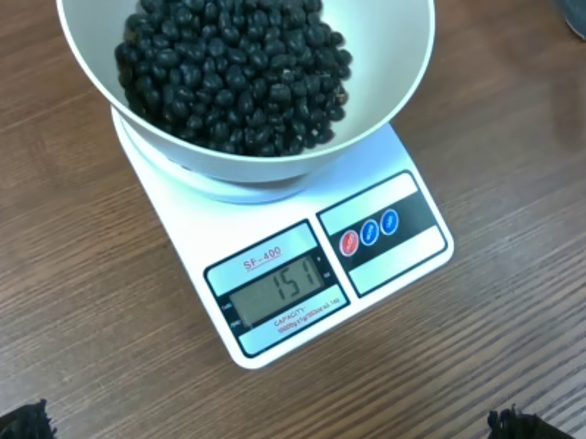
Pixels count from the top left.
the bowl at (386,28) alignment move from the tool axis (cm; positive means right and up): (5, 7)
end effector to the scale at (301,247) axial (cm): 18
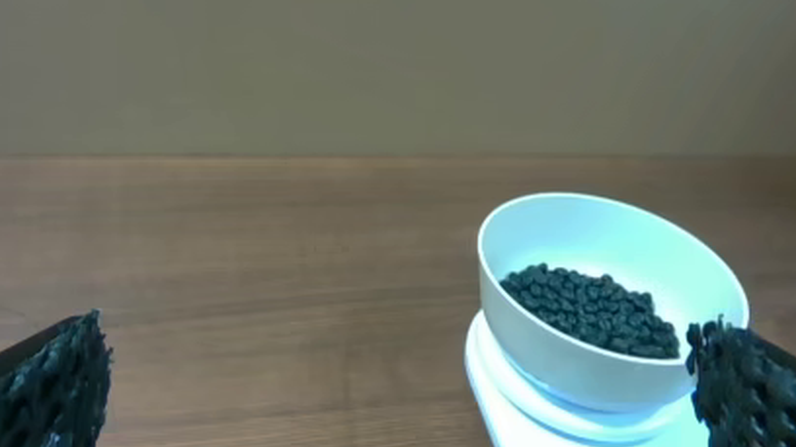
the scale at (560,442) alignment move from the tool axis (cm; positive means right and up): (8, -25)
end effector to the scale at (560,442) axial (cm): 18
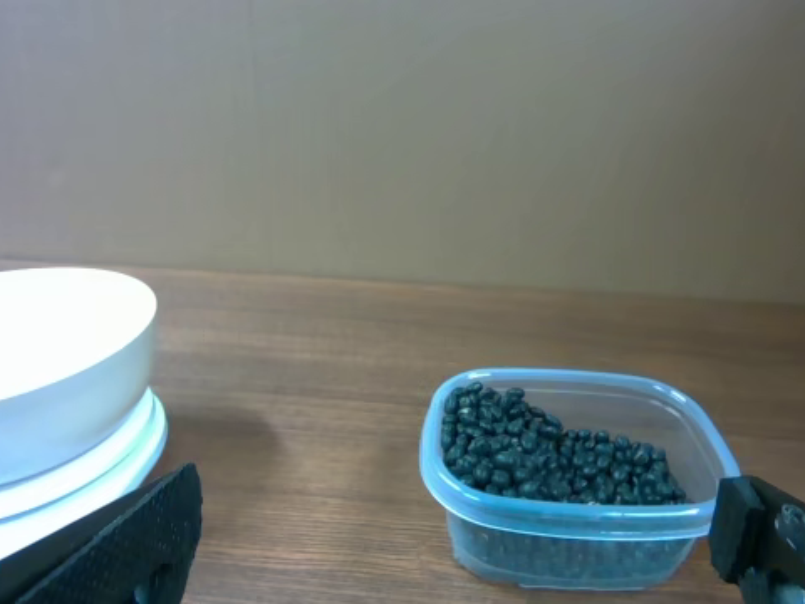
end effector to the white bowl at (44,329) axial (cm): 25
